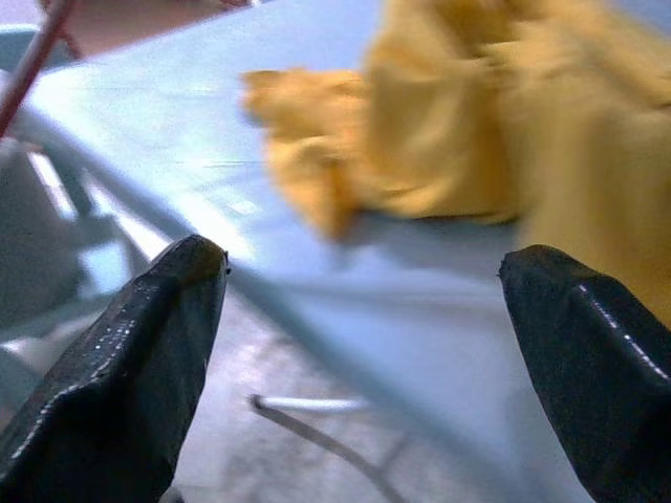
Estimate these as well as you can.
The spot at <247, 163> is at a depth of 28.4 centimeters.
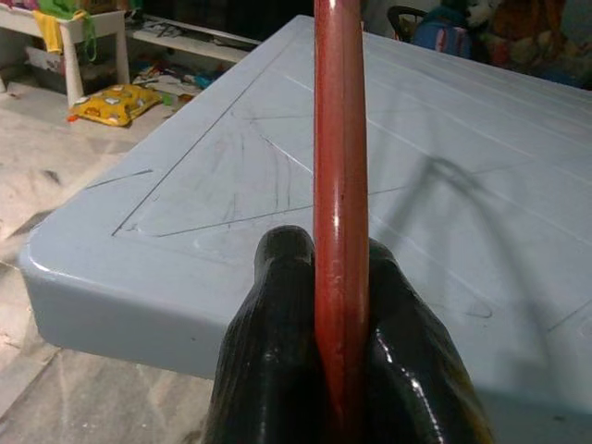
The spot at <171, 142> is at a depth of 22.5 centimeters.
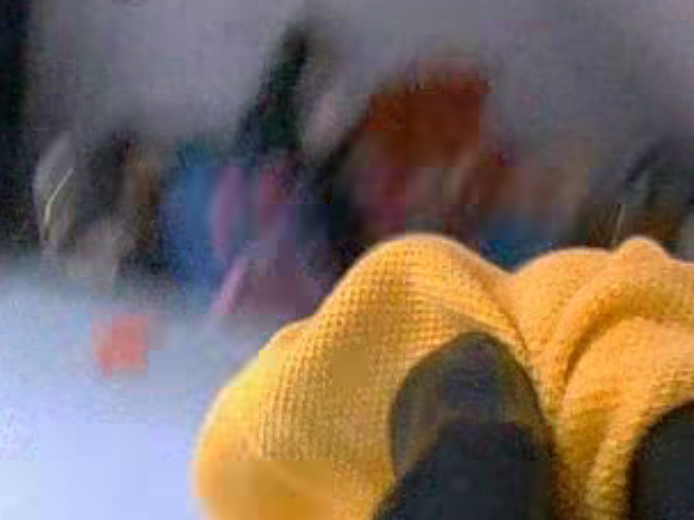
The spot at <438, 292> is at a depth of 10.2 centimeters.
